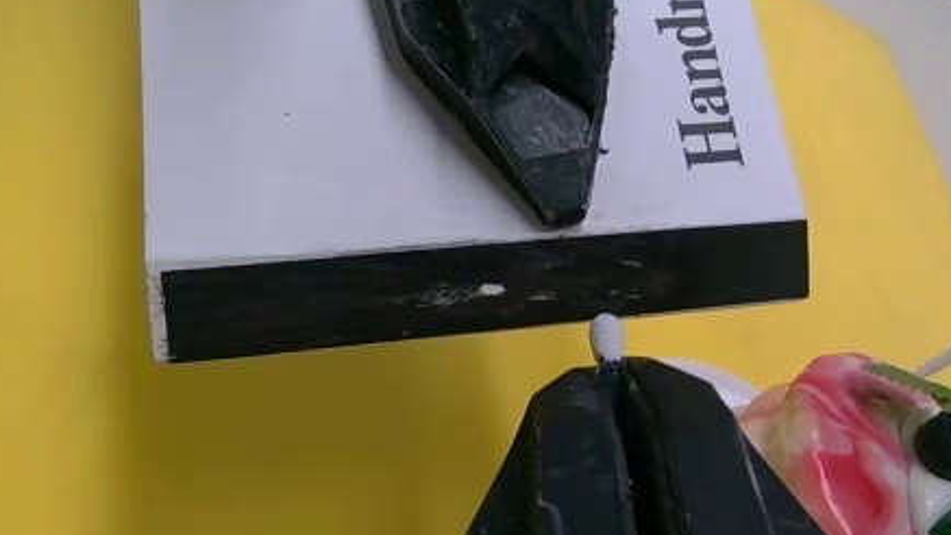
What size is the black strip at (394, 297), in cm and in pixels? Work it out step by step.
Real size: about 8.4 cm
Edges: (166, 317), (806, 261)
Apparent size = sqrt((806 - 166)^2 + (317 - 261)^2) = 642 px
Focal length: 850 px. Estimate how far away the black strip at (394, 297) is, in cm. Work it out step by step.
Distance = focal length * real size / apparent size = 850 * 8.4 / 642 = 11.1 cm
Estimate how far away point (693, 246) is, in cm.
11.3
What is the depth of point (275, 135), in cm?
10.4
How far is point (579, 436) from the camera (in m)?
0.078
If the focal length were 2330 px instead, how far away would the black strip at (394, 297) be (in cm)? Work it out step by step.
Distance = focal length * real size / apparent size = 2330 * 8.4 / 642 = 30.5 cm
